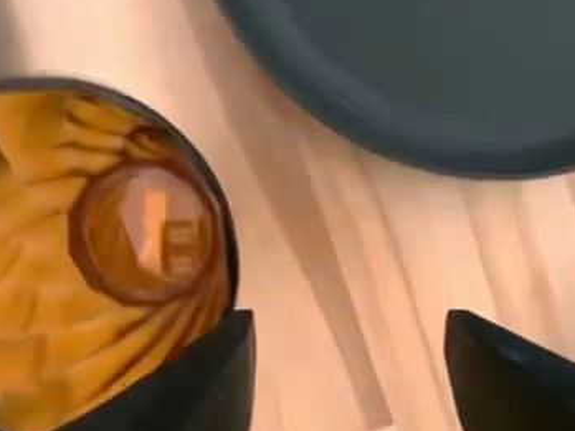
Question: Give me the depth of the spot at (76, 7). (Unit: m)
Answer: 0.24 m

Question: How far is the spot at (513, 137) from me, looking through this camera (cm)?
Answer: 24 cm

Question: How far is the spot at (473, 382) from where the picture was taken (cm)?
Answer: 9 cm

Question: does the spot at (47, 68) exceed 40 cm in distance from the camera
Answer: nope

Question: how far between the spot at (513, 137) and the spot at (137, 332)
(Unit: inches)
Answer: 8 in

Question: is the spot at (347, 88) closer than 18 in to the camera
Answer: yep

